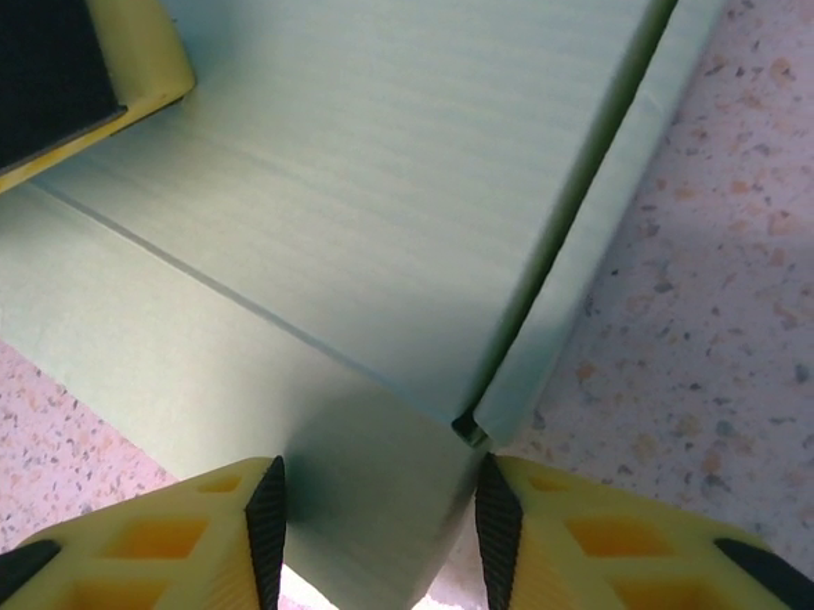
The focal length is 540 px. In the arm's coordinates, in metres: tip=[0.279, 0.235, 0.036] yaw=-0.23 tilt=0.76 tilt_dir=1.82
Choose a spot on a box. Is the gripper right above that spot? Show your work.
Box: at (386, 154)
Going straight down, the gripper lands at: (381, 484)
Gap right in the image: about 0.004 m
Gap up in the image: about 0.056 m
Image right, in the arm's axes = (cos(yaw), sin(yaw)) = (cos(-0.23), sin(-0.23)) = (0.974, -0.228)
Image up, in the arm's axes = (-sin(yaw), cos(yaw)) = (0.228, 0.974)
Move = gap right * image right + gap up * image up = 0.004 * (0.974, -0.228) + 0.056 * (0.228, 0.974) = (0.017, 0.054) m
Goal = tip + move = (0.279, 0.235) + (0.017, 0.054) = (0.296, 0.289) m
Distance to move = sqrt(0.017^2 + 0.054^2) = 0.057 m
Lined up (within 0.02 m)? 0.057 >= 0.02, so no
